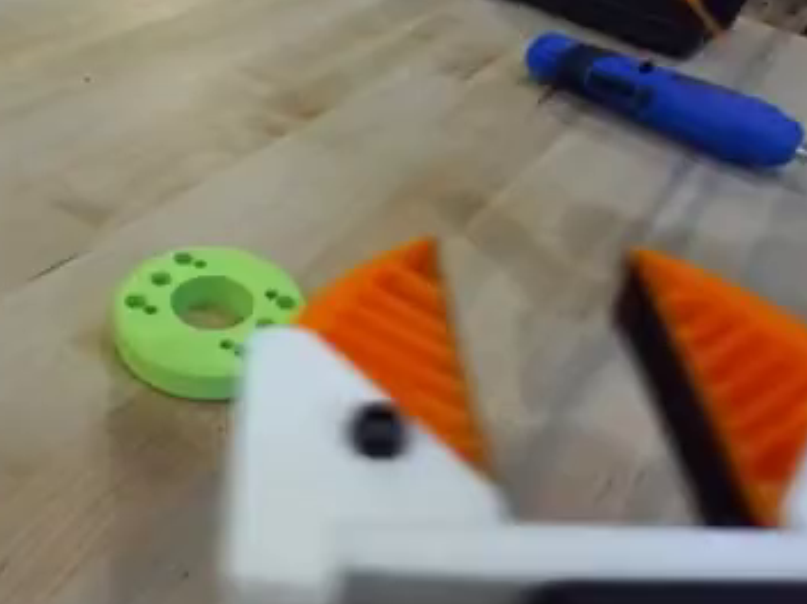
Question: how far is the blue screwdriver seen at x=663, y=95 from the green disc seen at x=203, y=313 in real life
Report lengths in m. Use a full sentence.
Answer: The vector from the green disc seen at x=203, y=313 to the blue screwdriver seen at x=663, y=95 has a length of 0.391 metres.

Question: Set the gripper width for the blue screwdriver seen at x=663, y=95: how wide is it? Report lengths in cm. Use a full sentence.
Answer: In reality, the blue screwdriver seen at x=663, y=95 is 4.8 centimetres wide.

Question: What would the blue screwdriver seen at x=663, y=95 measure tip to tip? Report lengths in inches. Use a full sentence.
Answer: The actual length of the blue screwdriver seen at x=663, y=95 is close to 8.0 inches.

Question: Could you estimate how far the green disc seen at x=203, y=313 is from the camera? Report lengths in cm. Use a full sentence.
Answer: The distance between the lens and the green disc seen at x=203, y=313 is 40.4 centimetres.

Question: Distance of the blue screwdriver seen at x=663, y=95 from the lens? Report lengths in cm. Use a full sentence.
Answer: Measured from the camera, the blue screwdriver seen at x=663, y=95 is 60.8 centimetres away.

